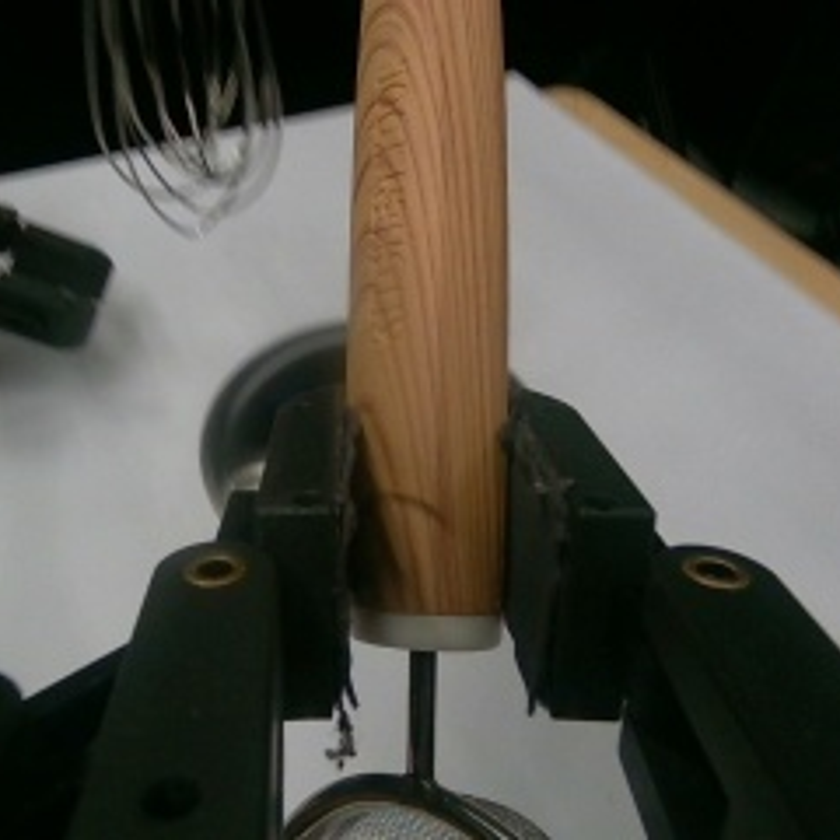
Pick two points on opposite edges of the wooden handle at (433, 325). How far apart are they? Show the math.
True span ≈ 2.0 cm
Edge pixels: (351, 325), (505, 325)
Span in the image = 505 − 351 = 154 px
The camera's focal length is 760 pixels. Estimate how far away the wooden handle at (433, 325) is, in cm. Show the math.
Distance from the camera = focal length × true span / span in the image = 760 × 2.0 / 154 = 9.9 cm
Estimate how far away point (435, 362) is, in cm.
9.5
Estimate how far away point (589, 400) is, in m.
0.343
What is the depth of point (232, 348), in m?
0.360
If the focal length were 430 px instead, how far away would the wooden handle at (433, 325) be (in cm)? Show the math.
Distance from the camera = focal length × true span / span in the image = 430 × 2.0 / 154 = 5.6 cm
